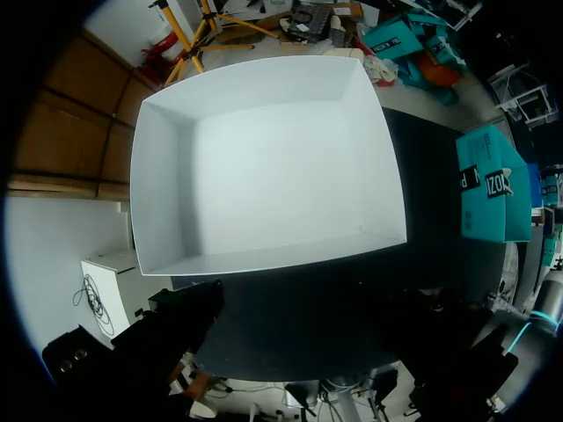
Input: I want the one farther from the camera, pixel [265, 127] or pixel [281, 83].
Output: pixel [265, 127]
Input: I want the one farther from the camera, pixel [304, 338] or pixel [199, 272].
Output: pixel [304, 338]
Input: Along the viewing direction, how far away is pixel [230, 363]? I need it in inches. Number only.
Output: 13.7
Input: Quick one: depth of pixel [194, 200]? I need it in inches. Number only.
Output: 13.5
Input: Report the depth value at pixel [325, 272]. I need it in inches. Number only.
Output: 13.6
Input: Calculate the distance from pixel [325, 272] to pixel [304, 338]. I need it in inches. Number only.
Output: 6.4
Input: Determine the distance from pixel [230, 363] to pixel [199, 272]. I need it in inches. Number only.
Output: 12.9
